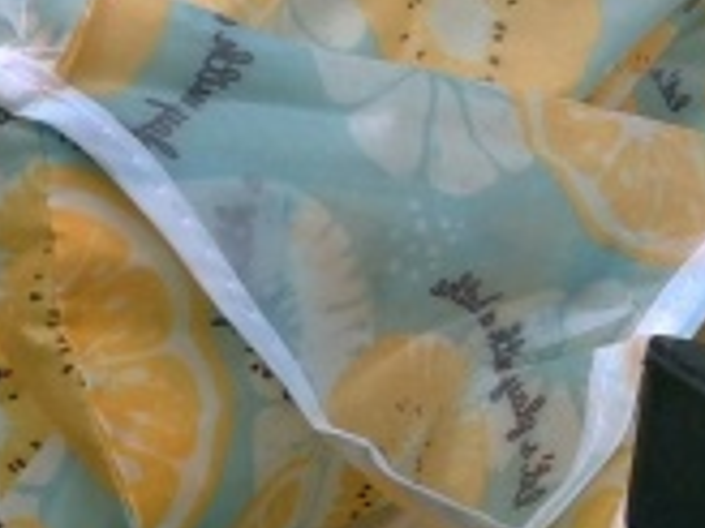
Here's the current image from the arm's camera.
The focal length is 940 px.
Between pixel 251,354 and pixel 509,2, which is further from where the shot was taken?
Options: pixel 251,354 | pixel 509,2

pixel 509,2

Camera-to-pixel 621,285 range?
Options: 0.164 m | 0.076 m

0.164 m

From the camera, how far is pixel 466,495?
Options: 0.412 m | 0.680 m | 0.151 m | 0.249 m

0.151 m

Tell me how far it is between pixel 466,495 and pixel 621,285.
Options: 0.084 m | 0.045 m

0.045 m

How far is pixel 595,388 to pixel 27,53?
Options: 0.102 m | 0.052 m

0.102 m

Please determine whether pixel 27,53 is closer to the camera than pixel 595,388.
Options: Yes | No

Yes

